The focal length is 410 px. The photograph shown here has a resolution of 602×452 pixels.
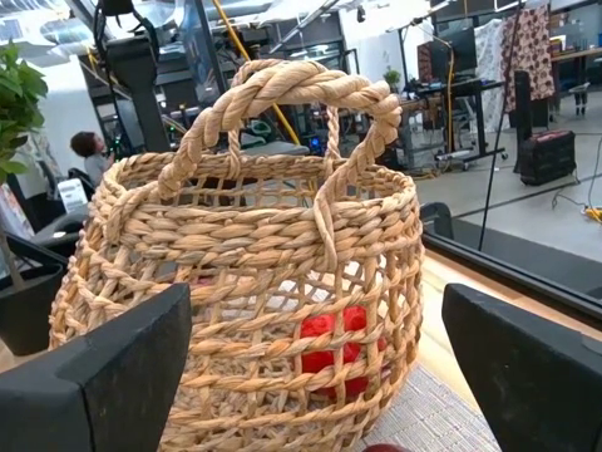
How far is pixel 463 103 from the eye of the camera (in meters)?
4.718

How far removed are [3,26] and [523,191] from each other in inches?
224.05

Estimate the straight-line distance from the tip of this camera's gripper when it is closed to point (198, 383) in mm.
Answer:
105

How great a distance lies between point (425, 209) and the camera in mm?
725

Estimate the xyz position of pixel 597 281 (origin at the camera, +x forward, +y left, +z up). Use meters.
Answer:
(2.057, -1.473, -0.278)

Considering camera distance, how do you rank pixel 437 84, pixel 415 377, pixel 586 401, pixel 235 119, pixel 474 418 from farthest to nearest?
1. pixel 437 84
2. pixel 415 377
3. pixel 474 418
4. pixel 235 119
5. pixel 586 401

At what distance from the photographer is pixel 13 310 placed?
526 mm

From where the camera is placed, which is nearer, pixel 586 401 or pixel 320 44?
pixel 586 401

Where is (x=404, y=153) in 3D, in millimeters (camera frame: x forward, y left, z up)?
(5147, -1288, 900)

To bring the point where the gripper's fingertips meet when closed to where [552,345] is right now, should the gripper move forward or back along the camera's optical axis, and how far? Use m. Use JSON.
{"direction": "back", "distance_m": 0.037}

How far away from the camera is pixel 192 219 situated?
18.5 cm

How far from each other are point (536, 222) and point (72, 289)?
3252 mm

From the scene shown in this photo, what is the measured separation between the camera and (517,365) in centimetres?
8.1

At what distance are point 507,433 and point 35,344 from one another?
641 millimetres

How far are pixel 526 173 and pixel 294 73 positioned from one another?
4167mm

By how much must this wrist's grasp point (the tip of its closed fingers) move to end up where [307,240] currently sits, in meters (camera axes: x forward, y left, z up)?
(0.078, 0.003, 0.013)

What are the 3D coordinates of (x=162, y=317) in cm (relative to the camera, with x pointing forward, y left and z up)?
(8.3, 2.9, -1.9)

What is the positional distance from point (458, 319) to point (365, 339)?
113mm

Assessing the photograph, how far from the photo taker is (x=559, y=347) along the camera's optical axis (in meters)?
0.072

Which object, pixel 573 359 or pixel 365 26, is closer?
pixel 573 359

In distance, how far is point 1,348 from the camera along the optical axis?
59.5 centimetres

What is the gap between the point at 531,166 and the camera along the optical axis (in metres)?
3.711

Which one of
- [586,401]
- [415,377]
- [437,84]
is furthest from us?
[437,84]

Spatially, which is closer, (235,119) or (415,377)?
(235,119)

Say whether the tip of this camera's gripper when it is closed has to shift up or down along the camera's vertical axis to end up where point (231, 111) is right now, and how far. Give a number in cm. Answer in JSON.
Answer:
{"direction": "up", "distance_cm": 6.5}

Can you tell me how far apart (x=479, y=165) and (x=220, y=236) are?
16.912 feet

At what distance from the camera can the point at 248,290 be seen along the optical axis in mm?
186
